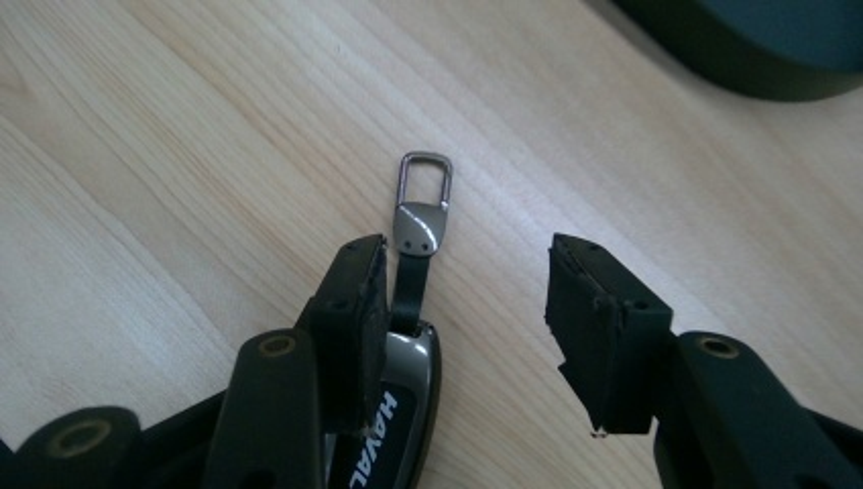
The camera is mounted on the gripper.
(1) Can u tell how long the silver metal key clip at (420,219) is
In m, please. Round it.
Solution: 0.04 meters.
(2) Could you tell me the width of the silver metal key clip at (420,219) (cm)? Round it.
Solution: 2 centimeters.
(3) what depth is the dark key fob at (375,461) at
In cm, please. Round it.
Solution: 16 centimeters.
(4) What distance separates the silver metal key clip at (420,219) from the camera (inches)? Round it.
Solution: 7 inches.
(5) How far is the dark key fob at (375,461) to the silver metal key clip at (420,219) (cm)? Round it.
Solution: 9 centimeters.
